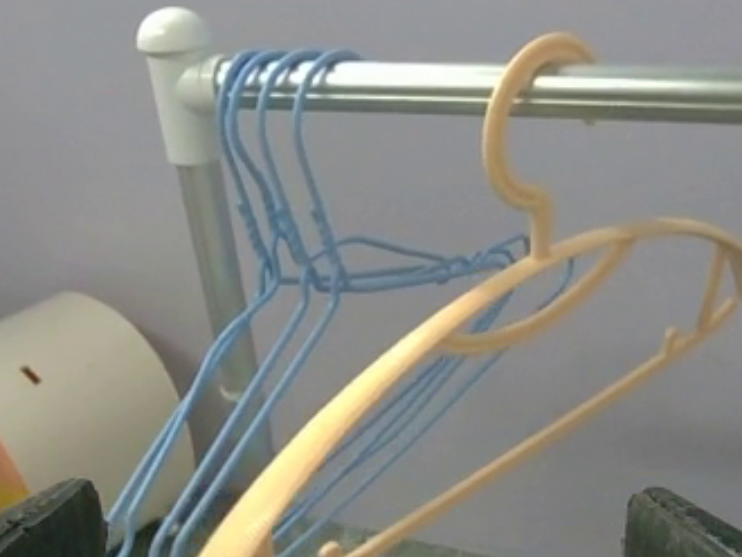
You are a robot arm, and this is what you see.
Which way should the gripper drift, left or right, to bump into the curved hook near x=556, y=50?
Right.
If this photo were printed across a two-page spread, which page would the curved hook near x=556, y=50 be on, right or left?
Right.
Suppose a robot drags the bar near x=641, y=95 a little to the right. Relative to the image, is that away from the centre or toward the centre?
Away from the centre.
